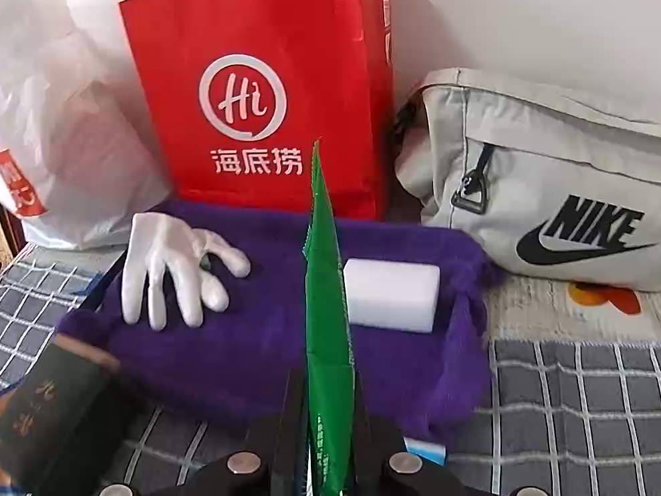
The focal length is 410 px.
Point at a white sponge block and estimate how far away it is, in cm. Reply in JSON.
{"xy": [387, 295], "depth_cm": 31.6}
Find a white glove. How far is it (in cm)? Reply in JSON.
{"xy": [165, 243], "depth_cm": 37.2}
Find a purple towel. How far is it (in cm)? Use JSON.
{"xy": [224, 370], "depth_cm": 31.3}
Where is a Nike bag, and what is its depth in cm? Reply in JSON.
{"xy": [566, 183], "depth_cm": 29.4}
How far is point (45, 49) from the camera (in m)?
0.282
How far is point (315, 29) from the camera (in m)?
0.281
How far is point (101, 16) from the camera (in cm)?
39.6
